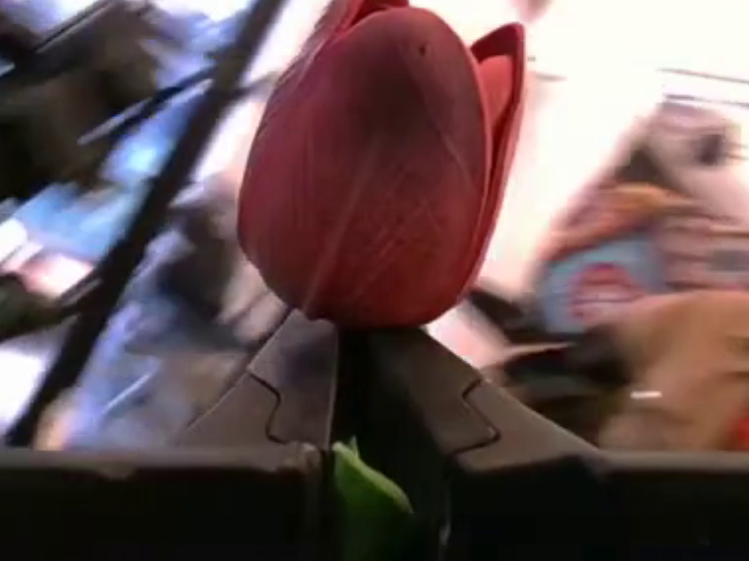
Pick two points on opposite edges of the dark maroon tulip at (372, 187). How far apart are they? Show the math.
True span ≈ 4.6 cm
Edge pixels: (326, 318), (434, 14)
Apparent span = √((434 - 326)² + (318 - 14)²) = 323 px
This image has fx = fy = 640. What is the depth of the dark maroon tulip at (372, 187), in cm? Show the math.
Distance = focal length × true span / apparent span = 640 × 4.6 / 323 = 9.1 cm
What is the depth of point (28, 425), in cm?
73.1
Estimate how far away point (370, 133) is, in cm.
8.9
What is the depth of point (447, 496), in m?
0.059
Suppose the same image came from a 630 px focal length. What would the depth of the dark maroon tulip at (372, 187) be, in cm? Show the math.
Distance = focal length × true span / apparent span = 630 × 4.6 / 323 = 9.0 cm
